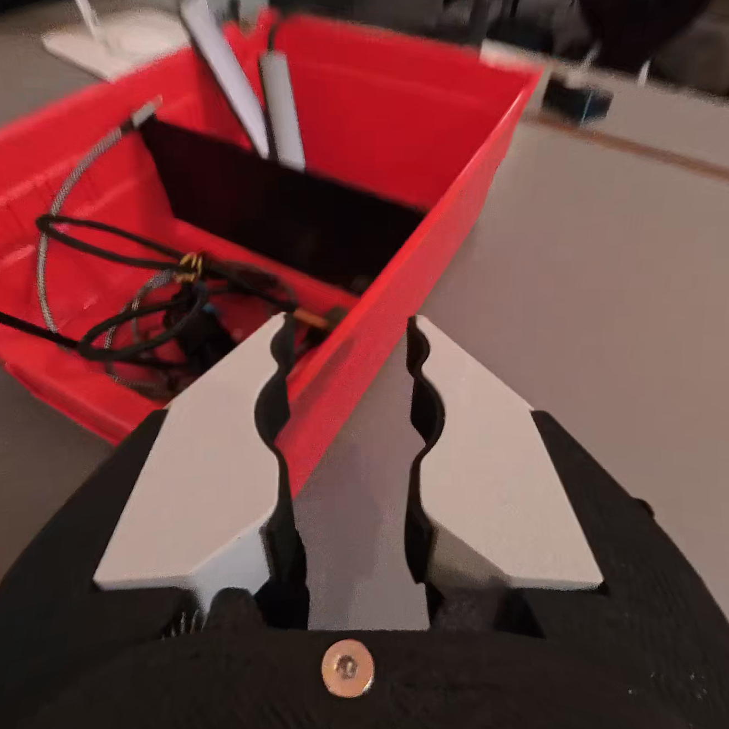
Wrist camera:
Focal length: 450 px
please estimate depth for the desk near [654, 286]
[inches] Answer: Approx. 12.6in
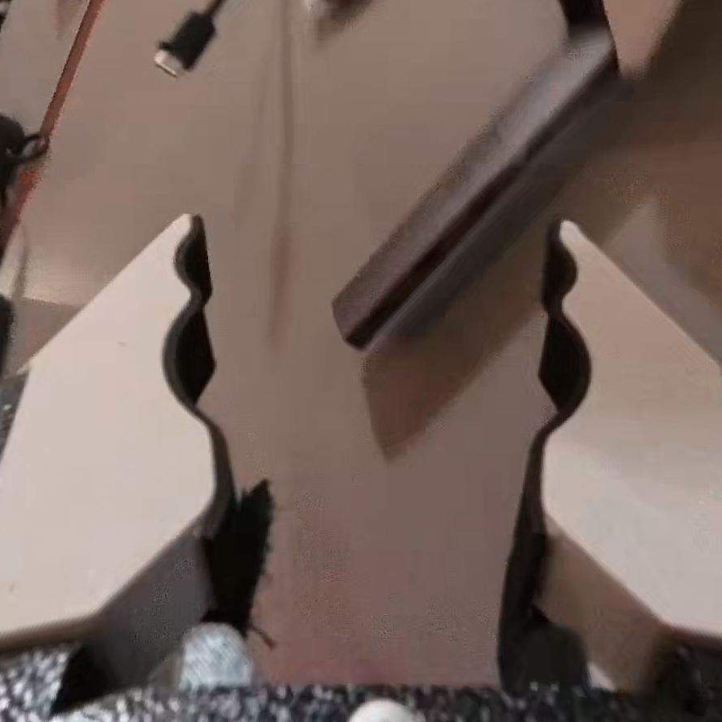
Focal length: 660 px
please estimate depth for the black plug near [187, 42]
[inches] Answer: Approx. 8.2in
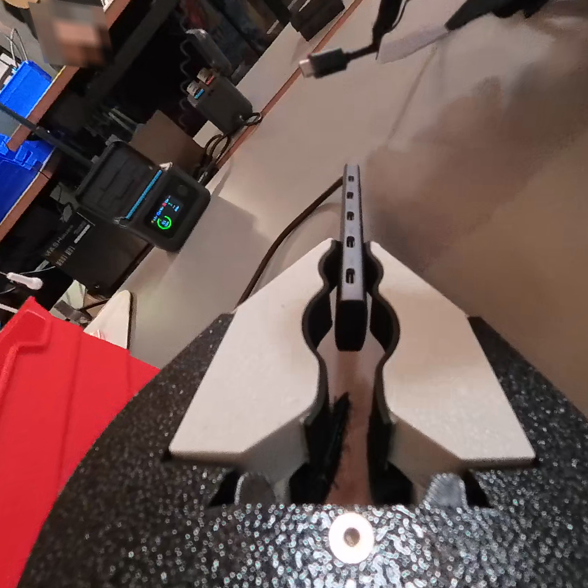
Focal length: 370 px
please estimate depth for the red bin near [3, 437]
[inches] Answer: Approx. 5.5in
